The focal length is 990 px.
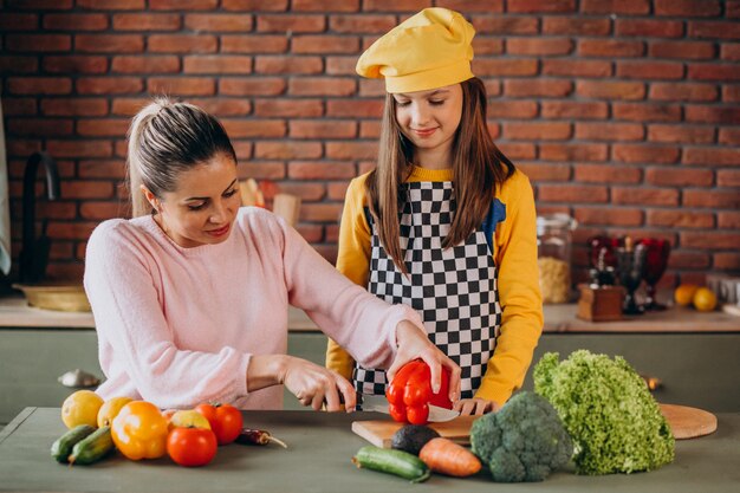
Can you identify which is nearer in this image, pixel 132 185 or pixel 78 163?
pixel 132 185

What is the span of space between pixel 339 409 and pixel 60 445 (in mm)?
499

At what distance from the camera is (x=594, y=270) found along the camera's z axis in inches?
133

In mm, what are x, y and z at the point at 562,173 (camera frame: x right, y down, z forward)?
(728, -278, 3734)

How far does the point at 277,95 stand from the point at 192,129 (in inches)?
72.5

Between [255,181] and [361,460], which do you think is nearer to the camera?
[361,460]

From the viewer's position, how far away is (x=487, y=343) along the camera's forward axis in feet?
7.83

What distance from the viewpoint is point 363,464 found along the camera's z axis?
1.59 m

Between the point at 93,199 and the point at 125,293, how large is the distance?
1.97 metres

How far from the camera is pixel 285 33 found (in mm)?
3705

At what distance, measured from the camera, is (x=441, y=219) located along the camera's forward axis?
2400 mm

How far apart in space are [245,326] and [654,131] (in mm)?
2193

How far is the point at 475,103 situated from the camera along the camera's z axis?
2.34 metres

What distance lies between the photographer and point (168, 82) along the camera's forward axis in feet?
12.2

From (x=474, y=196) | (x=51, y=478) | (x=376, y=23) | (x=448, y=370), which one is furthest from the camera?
(x=376, y=23)

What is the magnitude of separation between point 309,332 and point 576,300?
104cm

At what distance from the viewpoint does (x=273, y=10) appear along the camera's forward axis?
146 inches

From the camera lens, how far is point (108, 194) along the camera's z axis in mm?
3779

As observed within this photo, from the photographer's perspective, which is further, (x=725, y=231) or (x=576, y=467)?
(x=725, y=231)

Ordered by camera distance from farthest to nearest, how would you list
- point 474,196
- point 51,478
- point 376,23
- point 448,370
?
point 376,23
point 474,196
point 448,370
point 51,478

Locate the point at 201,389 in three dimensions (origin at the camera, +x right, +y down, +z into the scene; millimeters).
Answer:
(-309, 262, 1807)

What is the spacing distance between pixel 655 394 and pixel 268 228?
1.67 metres

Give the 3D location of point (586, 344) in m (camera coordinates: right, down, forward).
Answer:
(0.71, 0.32, 3.22)
